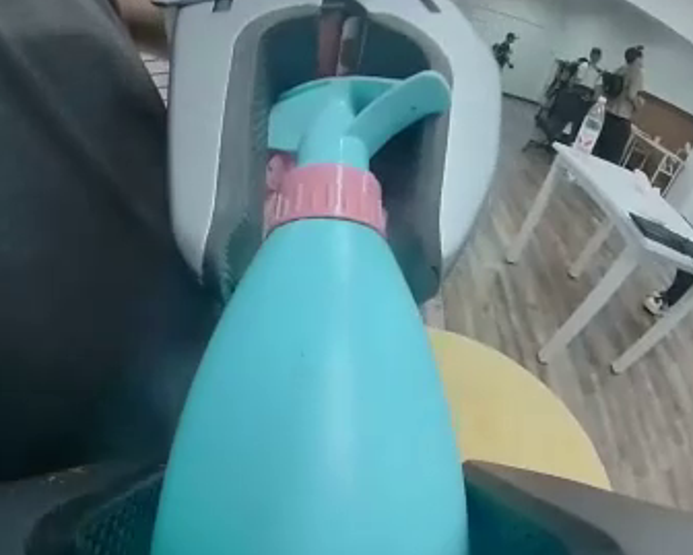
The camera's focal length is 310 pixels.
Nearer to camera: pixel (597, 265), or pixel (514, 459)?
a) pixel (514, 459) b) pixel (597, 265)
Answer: a
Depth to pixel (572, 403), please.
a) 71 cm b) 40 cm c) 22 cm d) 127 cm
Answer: d
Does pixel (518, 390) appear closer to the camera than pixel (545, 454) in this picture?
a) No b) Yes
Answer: a
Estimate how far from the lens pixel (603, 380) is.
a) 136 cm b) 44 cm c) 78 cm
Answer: a
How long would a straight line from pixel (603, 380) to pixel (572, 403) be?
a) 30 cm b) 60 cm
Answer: a
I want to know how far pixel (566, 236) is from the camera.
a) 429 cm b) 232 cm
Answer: b
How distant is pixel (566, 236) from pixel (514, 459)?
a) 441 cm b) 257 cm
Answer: b
